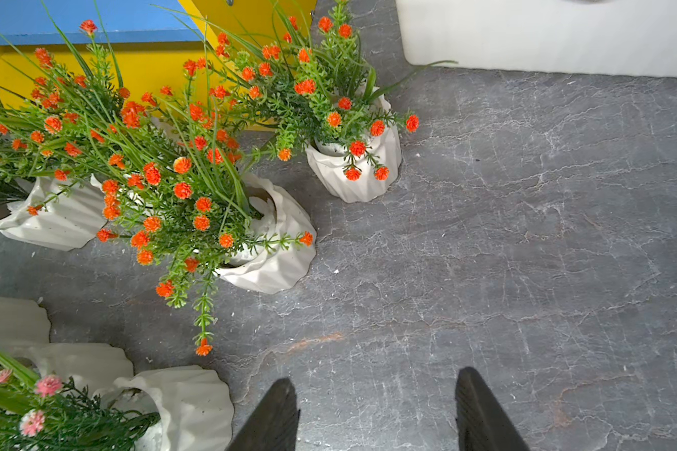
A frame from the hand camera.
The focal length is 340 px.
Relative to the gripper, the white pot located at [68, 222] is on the left.
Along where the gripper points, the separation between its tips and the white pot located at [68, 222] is 25.7 cm.
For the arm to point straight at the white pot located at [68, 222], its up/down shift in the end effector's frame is 8.5 cm down.
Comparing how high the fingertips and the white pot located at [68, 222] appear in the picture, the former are lower.
